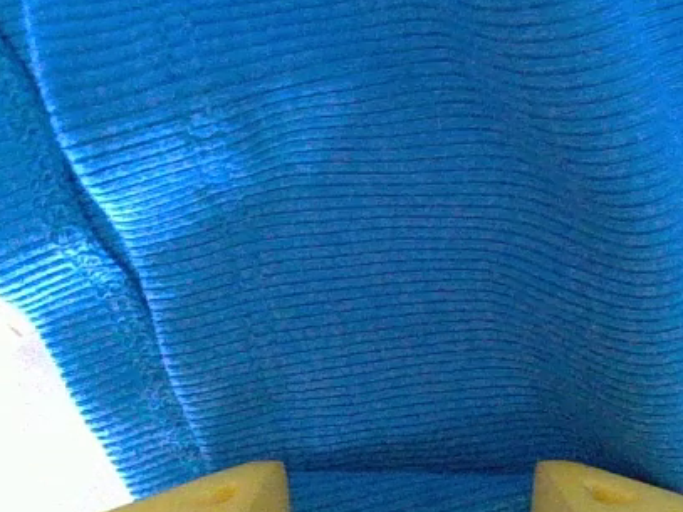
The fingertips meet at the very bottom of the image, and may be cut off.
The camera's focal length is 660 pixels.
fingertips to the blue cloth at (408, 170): 4.6 centimeters
